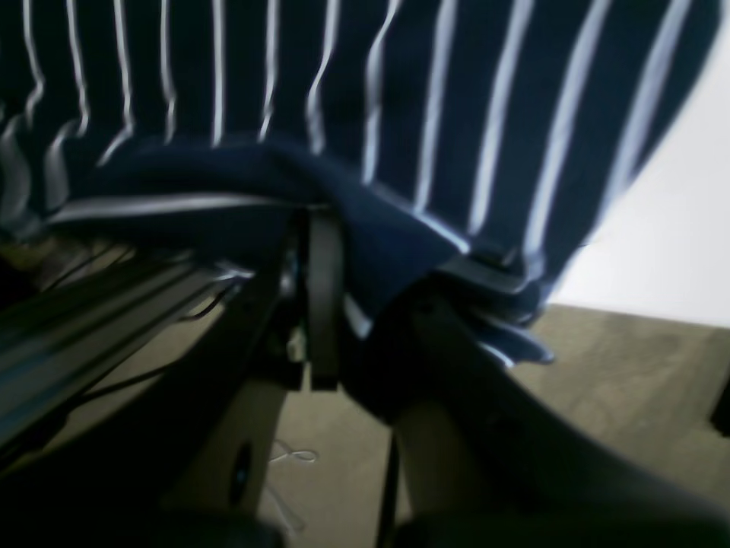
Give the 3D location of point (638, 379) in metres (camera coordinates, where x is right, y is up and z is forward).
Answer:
(0.593, -0.230, 0.949)

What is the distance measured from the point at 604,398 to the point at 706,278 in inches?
35.10

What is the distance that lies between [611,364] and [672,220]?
2.853 feet

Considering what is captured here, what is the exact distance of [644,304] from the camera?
0.715 feet

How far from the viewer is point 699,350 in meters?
0.916

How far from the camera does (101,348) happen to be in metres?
0.319

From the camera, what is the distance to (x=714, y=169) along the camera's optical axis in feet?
0.638

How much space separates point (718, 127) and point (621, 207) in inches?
1.88

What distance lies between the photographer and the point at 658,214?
20.3 centimetres

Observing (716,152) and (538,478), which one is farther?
(716,152)

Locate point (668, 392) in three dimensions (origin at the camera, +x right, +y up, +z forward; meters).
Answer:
(0.659, -0.258, 0.951)

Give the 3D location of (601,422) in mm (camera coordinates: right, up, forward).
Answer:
(537, -338, 989)

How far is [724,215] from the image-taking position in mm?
200

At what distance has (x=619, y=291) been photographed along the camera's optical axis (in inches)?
8.52

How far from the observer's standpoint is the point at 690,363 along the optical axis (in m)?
0.926

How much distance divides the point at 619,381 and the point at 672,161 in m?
0.915

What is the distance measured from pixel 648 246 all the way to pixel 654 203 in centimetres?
2.1

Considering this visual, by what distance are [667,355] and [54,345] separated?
108.3cm

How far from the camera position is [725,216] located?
0.200 m
